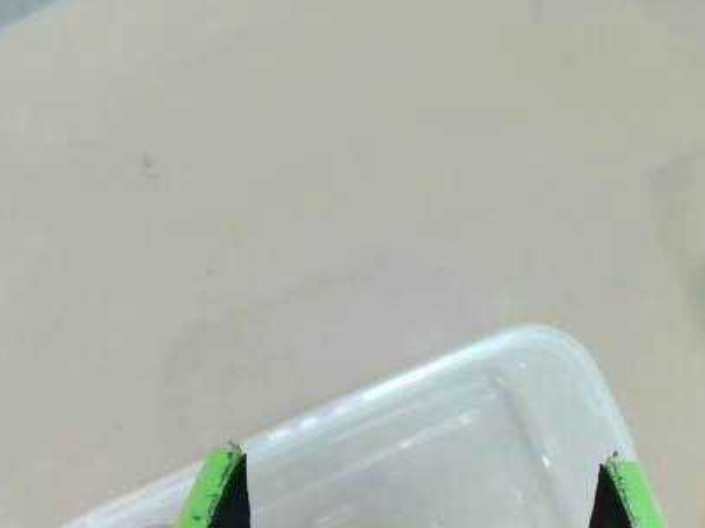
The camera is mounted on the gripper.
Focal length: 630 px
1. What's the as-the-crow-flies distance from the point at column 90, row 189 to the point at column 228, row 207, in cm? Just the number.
10.3
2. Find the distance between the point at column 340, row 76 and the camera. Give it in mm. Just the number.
449
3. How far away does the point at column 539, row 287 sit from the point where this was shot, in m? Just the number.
0.428
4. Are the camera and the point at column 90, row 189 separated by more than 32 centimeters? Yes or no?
yes
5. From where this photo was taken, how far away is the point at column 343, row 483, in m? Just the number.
0.397
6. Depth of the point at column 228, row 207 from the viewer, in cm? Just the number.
42.8
